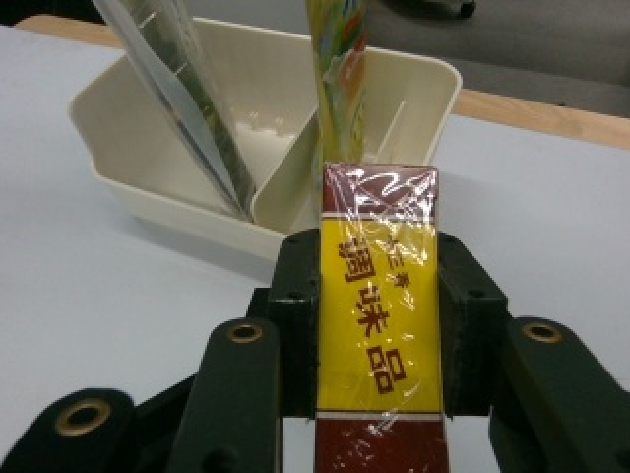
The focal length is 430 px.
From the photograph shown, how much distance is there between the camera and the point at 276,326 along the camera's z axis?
74 mm

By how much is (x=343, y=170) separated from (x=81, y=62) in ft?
1.65

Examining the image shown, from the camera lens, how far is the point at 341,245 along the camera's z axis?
89 millimetres

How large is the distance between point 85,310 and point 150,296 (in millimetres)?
43

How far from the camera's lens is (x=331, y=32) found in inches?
7.36

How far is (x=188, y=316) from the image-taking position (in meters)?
0.28

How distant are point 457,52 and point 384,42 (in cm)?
26.9

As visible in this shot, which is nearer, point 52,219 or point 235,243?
point 235,243

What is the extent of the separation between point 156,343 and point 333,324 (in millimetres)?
218

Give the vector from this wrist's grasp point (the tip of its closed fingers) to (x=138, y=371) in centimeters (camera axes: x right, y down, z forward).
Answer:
(-11.9, 7.5, 15.0)

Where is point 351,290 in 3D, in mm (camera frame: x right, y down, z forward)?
(7, 11, 87)

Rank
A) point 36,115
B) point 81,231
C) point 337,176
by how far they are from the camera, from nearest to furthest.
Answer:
point 337,176
point 81,231
point 36,115

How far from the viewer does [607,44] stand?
1.48 m

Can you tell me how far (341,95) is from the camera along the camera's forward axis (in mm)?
214

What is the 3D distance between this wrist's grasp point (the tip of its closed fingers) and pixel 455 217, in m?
0.22

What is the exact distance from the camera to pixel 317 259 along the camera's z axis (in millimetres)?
92

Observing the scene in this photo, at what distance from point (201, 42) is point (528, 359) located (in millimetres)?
350

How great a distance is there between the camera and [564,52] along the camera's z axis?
1.47 m

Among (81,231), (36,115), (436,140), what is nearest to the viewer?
(436,140)

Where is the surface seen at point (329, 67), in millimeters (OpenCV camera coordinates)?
(7, -77, 195)

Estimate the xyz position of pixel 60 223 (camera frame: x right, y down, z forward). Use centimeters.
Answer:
(-19.8, -1.0, 33.8)

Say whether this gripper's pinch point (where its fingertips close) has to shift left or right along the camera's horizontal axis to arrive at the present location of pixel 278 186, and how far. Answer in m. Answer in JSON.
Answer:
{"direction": "left", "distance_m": 0.036}

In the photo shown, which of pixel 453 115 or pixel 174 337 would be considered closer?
pixel 174 337

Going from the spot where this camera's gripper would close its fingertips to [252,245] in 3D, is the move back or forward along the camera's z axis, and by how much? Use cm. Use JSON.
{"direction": "forward", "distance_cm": 17.0}

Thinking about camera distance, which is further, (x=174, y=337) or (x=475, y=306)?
(x=174, y=337)

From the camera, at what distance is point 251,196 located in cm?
27.6

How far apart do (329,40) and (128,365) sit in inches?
8.59
